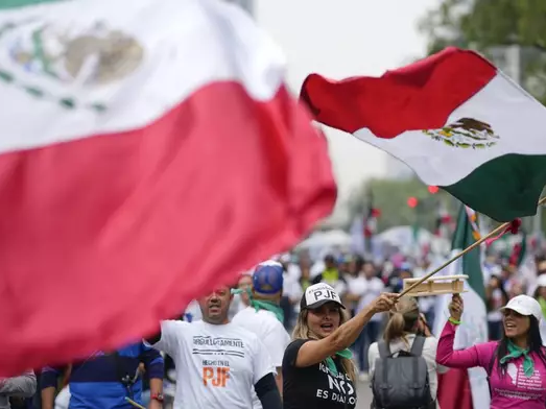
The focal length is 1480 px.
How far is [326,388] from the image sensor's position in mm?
7680

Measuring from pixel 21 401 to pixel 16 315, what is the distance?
702 cm

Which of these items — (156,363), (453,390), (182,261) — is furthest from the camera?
(453,390)

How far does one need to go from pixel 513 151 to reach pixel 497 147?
3.6 inches

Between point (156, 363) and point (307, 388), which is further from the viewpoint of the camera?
point (156, 363)

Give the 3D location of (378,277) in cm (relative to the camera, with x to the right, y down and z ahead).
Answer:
(208, 143, 2911)

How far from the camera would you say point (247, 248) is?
4.73 m

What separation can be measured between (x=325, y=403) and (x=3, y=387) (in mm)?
2294

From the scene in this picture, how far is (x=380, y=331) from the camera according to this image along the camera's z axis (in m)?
26.3

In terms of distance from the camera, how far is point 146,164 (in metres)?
4.98

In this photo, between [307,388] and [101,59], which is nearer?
[101,59]

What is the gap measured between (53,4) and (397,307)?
6065mm

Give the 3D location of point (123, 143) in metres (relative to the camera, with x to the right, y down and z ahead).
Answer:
(-0.50, -0.21, 4.99)

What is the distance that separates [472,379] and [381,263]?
2951 cm

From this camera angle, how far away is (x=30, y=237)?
15.7 feet

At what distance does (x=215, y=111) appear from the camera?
4918 mm

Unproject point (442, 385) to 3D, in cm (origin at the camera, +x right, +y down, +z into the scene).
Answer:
(143, 154, 1252)

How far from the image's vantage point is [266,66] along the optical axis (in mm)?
5032

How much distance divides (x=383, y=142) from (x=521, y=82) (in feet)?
127

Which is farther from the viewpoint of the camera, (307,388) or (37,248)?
(307,388)

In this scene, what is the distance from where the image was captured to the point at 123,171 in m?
4.98

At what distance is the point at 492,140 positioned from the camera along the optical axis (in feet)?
26.1

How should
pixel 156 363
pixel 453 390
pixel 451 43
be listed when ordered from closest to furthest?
pixel 156 363, pixel 453 390, pixel 451 43
